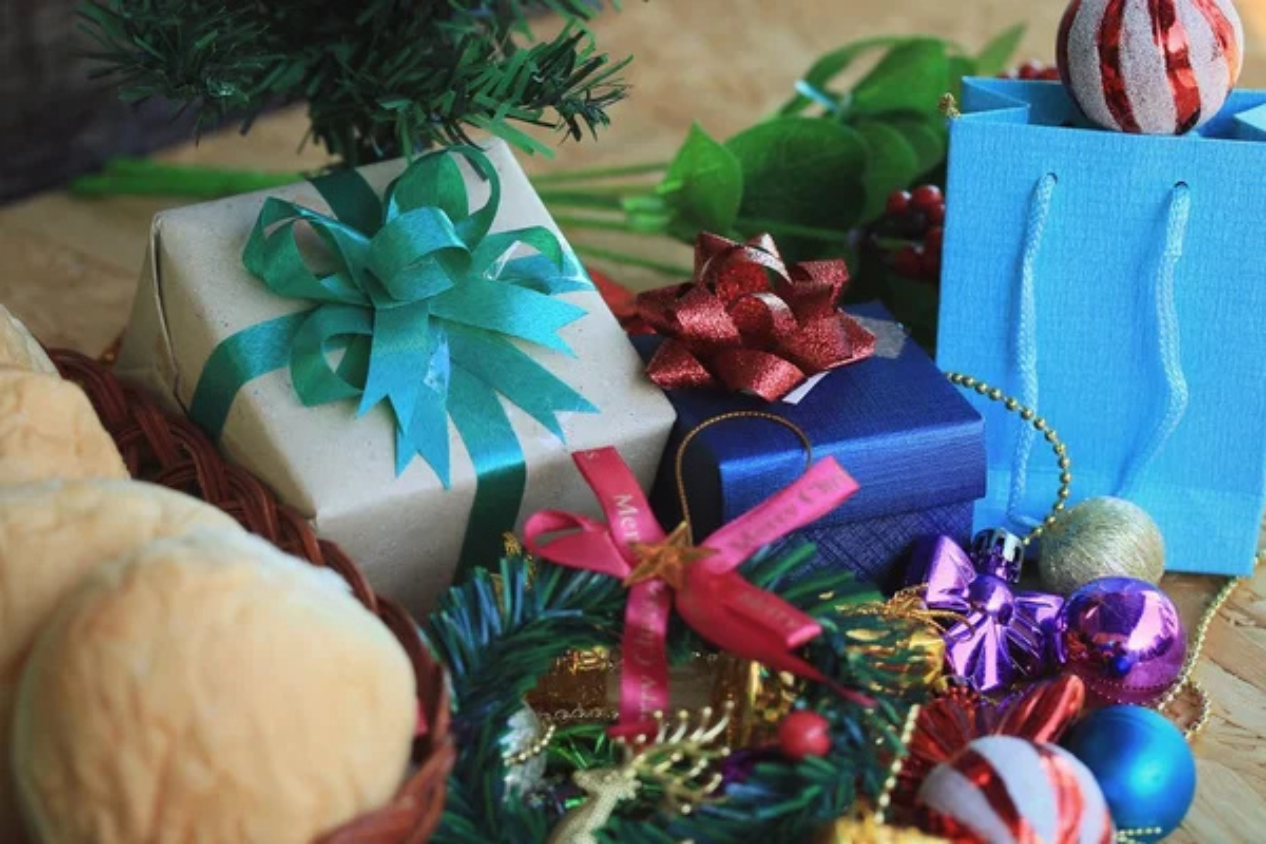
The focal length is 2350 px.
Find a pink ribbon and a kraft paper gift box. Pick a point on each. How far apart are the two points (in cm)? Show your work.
Pink ribbon: at (701, 579), depth ≈ 64.2 cm
Kraft paper gift box: at (368, 446), depth ≈ 68.8 cm
Difference across the image ≈ 10.3 cm
Depth difference = 68.8 - 64.2 = 4.6 cm
Distance = √(difference across the image² + depth difference²) = √(10.3² + 4.6²) = 11.3 cm
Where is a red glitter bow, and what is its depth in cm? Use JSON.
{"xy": [752, 321], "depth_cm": 72.6}
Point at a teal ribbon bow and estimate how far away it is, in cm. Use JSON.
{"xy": [414, 323], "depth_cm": 70.3}
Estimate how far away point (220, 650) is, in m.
0.561
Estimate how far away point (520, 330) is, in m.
0.712
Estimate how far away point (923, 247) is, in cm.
83.4
